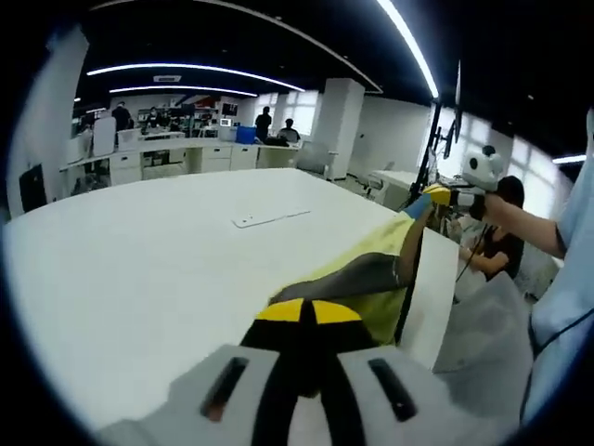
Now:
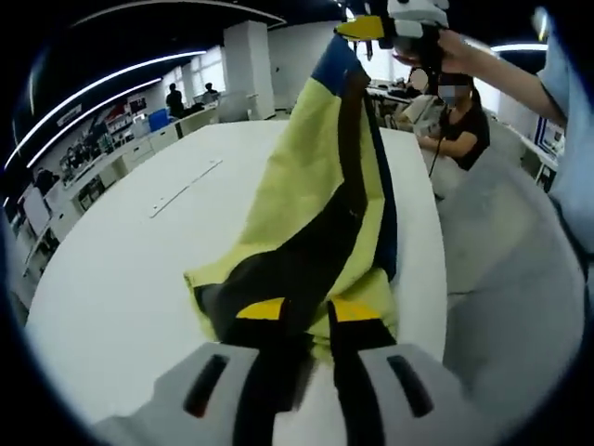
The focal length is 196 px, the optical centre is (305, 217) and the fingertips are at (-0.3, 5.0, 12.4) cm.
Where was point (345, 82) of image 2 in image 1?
[420, 213]
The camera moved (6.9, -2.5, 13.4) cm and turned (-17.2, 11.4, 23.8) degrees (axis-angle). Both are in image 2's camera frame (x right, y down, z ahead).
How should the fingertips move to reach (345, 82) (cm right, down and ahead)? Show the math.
Match in image 1: (420, 213)
Lens distortion: too large to triangulate
Estimated depth ≈ 14.6 cm
Right of the camera ≈ 3.7 cm
Down from the camera ≈ -12.5 cm
From the fingertips = (right, down, depth) - fingertips = (3.7, -12.5, 14.6) - (-0.3, 5.0, 12.4) = (4.0, -17.5, 2.2) cm
Between the fingers? no
